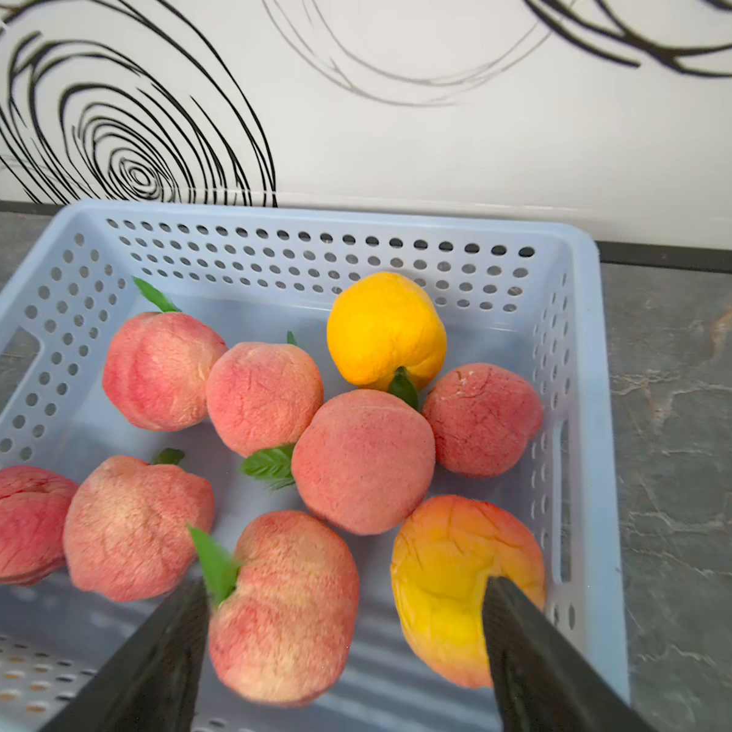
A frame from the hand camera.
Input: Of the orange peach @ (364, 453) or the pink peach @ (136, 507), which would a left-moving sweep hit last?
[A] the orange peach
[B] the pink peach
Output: B
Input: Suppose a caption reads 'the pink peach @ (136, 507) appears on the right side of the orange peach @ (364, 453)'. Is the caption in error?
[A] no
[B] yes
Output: B
